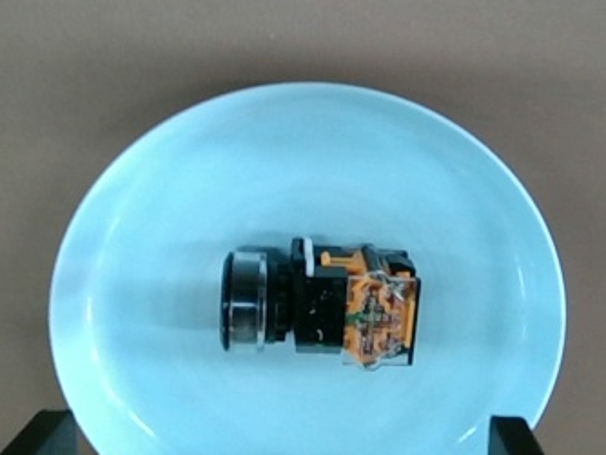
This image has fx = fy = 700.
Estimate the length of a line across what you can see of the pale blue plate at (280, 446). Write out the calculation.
True size ~ 18.3 cm
Edge pixels: (51, 316), (563, 316)
Apparent size = 563 - 51 = 512 px
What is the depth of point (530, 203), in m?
0.240
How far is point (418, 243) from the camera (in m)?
0.262
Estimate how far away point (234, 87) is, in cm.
24.7
